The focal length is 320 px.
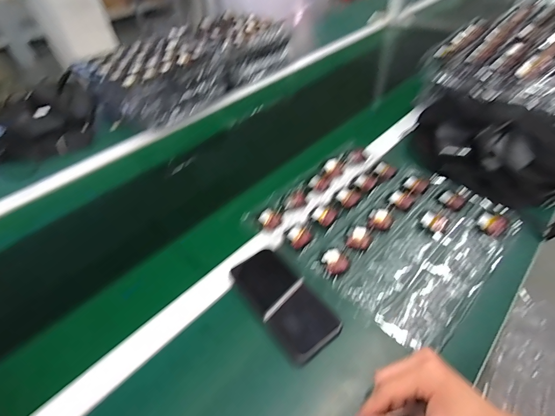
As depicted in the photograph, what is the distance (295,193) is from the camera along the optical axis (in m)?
0.57

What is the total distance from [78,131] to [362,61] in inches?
40.93

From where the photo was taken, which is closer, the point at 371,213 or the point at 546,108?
the point at 371,213

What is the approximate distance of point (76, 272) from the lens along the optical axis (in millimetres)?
657

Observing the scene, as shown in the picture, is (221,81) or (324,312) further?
(221,81)

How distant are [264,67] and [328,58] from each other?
1.114 ft

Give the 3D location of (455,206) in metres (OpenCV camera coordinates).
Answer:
(0.302, -0.002, 0.544)

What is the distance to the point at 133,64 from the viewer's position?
0.79 meters

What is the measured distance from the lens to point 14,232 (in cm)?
59.0

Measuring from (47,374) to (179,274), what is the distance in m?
0.35

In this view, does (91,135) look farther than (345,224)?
Yes

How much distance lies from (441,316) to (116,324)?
2.016 ft

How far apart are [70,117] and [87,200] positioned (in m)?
0.22

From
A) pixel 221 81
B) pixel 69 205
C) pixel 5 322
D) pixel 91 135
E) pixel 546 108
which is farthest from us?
pixel 221 81

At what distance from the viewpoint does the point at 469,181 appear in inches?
22.55

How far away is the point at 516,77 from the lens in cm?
60.3

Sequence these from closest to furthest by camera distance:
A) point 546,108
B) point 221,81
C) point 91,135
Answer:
point 546,108, point 91,135, point 221,81

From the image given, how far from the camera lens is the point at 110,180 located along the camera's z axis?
766 millimetres

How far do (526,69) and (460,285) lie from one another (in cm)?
45.5

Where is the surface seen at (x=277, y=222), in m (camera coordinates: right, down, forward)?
(0.000, 0.025, 0.538)

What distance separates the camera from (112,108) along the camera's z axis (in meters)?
0.80

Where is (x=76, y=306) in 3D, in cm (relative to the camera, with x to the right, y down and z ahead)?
(-39.1, 19.1, 62.4)

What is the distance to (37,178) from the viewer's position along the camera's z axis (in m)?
0.68
